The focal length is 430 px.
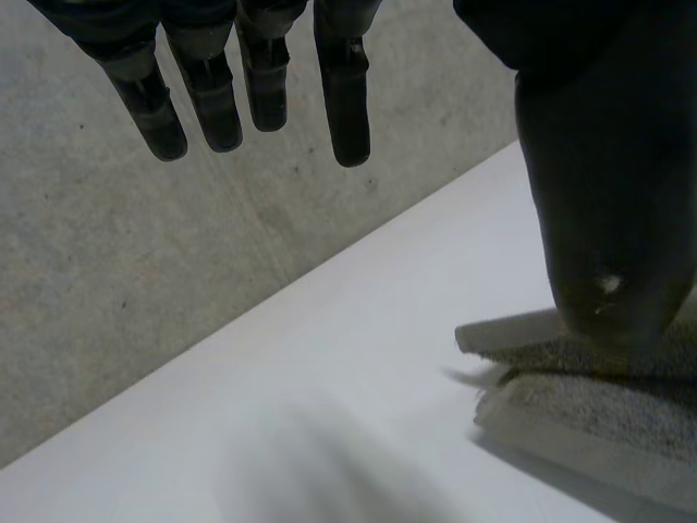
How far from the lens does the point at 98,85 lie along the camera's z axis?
52.6cm

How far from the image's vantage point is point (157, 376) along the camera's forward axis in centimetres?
56.4

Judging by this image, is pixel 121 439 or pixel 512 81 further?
pixel 512 81

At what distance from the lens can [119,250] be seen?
55.4 cm

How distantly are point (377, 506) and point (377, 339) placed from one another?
175mm

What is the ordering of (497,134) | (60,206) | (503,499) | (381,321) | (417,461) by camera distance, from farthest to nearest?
(497,134) > (60,206) > (381,321) > (417,461) > (503,499)

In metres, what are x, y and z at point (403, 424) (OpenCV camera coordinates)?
(0.038, 0.111, 0.297)

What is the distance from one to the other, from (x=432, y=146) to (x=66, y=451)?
2.344 feet

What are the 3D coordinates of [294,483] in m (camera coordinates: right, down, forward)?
(-0.038, 0.150, 0.292)

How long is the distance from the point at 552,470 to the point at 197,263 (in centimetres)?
51.2

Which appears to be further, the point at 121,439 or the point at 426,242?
the point at 426,242

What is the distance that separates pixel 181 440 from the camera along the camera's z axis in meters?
0.399

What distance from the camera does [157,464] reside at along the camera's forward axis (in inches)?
14.99

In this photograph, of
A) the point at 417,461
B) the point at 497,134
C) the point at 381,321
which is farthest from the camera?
the point at 497,134

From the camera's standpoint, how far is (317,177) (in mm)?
684

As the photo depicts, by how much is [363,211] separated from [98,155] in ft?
1.297

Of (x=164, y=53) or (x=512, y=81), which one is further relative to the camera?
(x=512, y=81)

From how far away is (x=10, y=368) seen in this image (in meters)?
0.508

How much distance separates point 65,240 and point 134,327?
13.8cm

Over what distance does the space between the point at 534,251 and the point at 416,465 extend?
26.2 cm

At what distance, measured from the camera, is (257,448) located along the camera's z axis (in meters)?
0.342

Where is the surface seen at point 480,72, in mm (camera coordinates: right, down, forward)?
(257, -378, 833)

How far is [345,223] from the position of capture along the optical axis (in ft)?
2.351
